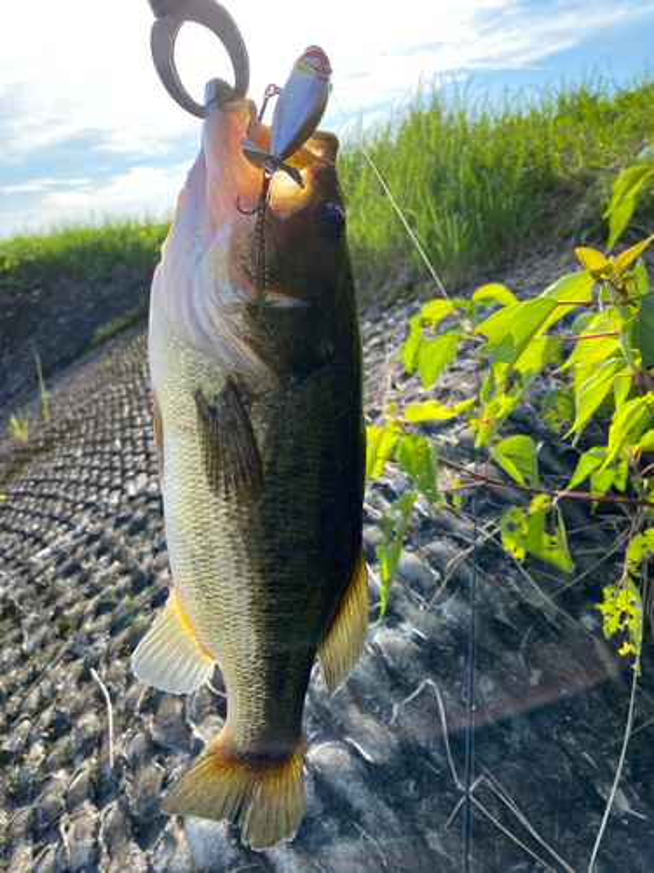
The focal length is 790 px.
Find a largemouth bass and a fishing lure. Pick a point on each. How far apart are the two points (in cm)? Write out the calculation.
Largemouth bass: at (258, 463), depth ~ 45.1 cm
Fishing lure: at (286, 140), depth ~ 36.6 cm
Difference in the image plane ~ 15.4 cm
Depth difference = 45.1 - 36.6 = 8.5 cm
Total distance = sqrt(difference in the image plane**2 + depth difference**2) = sqrt(15.4**2 + 8.5**2) = 17.6 cm
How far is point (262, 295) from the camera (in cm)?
44.4
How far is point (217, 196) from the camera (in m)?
0.447
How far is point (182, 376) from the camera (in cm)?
45.8
